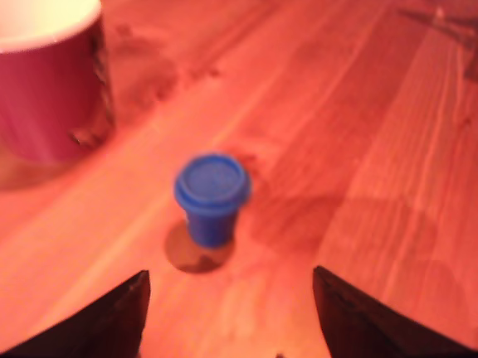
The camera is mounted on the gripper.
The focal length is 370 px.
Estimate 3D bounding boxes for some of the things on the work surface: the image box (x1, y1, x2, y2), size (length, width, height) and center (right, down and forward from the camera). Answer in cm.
small blue cup: [175, 153, 251, 249]; [3.2, 3.1, 4.1]; [-1.4, 1.5, 18.2] cm

